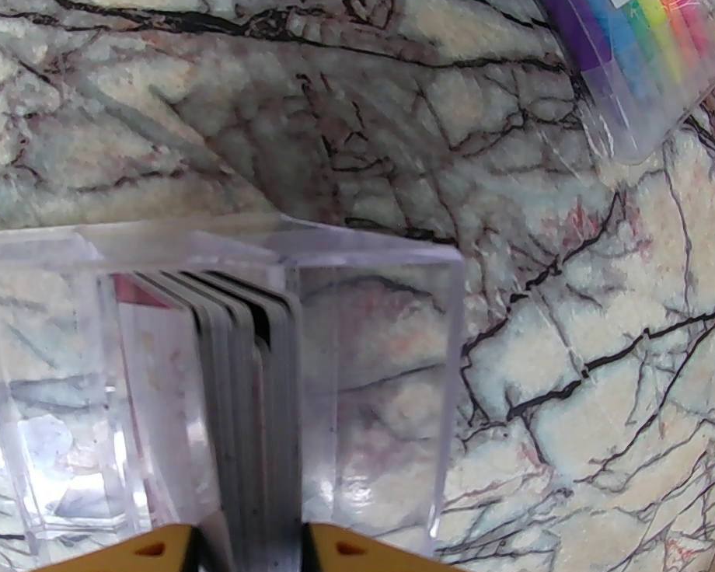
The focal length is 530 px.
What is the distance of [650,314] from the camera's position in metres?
0.20

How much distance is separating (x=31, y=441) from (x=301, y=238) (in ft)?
0.36

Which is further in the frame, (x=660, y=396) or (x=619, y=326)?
(x=660, y=396)

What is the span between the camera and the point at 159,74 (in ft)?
0.42

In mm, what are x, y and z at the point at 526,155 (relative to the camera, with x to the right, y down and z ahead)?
(59, -42, 166)

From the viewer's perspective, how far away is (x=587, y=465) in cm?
20.9

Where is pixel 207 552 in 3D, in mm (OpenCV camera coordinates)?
(-26, 51, 87)

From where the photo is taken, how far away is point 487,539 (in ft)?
0.66

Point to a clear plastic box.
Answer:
(365, 341)

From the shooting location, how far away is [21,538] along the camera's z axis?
146mm

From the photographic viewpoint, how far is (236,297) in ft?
0.26

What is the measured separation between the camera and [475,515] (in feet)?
0.64

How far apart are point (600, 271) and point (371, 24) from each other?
0.406 ft

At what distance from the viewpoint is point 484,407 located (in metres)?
0.18

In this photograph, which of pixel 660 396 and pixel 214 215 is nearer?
pixel 214 215

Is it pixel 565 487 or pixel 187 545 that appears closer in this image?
pixel 187 545

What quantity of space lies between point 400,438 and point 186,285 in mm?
113

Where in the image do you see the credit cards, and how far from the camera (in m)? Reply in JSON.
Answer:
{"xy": [264, 387], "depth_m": 0.078}

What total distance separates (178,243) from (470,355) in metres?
0.10
